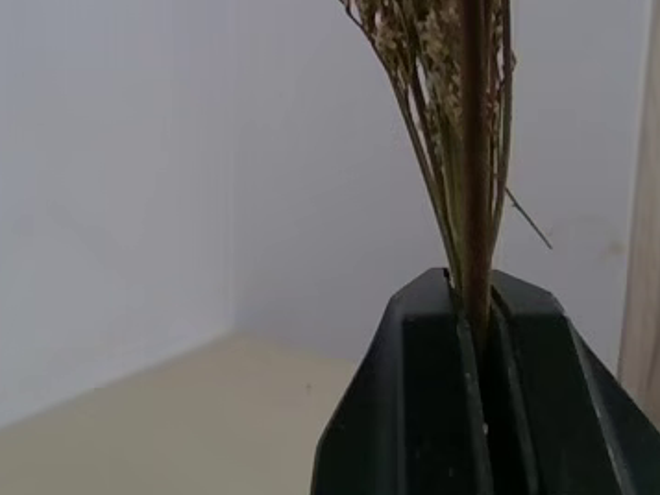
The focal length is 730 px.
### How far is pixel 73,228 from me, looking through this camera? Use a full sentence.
In this image, the depth of pixel 73,228 is roughly 682mm.

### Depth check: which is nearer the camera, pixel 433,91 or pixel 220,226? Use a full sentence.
Comparing pixel 433,91 with pixel 220,226, the nearer to the camera is pixel 433,91.

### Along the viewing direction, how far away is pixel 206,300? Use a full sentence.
The estimated depth of pixel 206,300 from the camera is 854mm.

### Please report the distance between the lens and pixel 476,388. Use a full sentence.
The picture puts pixel 476,388 at a depth of 69mm.

